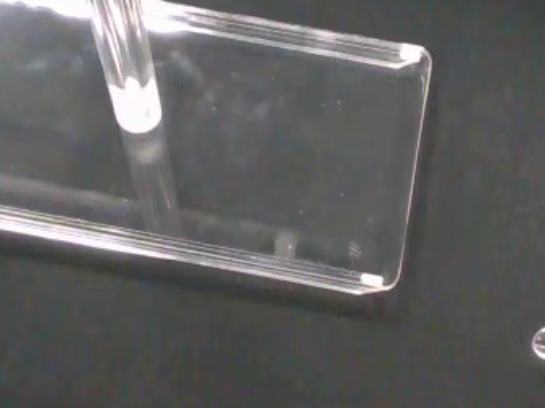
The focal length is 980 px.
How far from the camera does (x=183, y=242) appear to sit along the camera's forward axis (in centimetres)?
33.4

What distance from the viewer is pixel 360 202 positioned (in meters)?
0.342

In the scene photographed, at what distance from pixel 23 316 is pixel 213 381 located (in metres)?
0.066

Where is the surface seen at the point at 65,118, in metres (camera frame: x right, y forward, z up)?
(-0.073, 0.352, 0.030)

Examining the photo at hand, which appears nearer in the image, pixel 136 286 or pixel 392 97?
pixel 136 286

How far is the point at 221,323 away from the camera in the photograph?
0.324 m

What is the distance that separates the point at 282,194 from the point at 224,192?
0.066ft

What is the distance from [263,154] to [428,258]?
0.068 metres

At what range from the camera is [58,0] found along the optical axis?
0.371 metres

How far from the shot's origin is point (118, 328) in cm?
32.3

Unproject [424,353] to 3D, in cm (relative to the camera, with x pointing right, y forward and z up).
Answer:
(5.0, 32.2, -4.9)

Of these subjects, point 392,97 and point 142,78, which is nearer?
point 142,78

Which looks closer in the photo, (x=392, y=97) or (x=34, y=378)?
(x=34, y=378)

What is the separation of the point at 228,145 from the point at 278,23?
55 mm

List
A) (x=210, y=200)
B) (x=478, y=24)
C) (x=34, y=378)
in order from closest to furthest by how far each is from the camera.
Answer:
(x=34, y=378) < (x=210, y=200) < (x=478, y=24)

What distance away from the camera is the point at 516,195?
13.57 inches

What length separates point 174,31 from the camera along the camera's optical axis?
0.367m

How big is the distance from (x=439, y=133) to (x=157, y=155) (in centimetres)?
10.1

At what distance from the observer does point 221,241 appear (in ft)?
1.099

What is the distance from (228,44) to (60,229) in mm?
93

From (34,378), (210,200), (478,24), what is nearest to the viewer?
(34,378)

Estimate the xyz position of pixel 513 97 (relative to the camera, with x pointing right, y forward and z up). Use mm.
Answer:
(88, 361, 39)

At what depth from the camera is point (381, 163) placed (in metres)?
0.348
